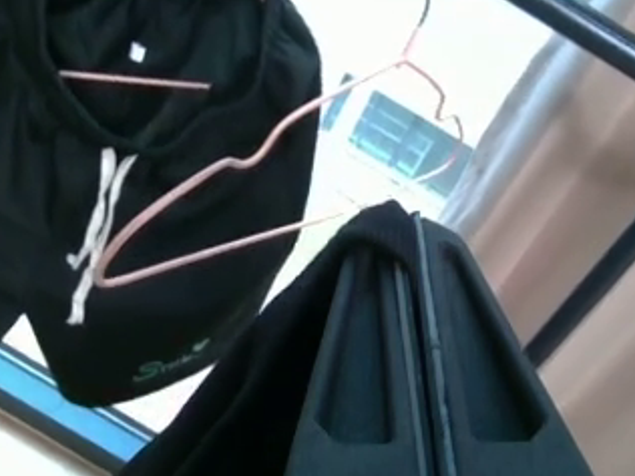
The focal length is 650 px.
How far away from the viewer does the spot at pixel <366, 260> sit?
11.6 cm, roughly.
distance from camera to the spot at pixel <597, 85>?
That's 61.4 cm.
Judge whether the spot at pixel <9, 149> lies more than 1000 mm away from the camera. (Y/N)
N
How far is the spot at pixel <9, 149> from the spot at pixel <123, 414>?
approx 99.9 cm
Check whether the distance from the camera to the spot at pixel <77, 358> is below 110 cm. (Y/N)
Y
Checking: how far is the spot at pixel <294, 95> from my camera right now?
61.3 cm from the camera.
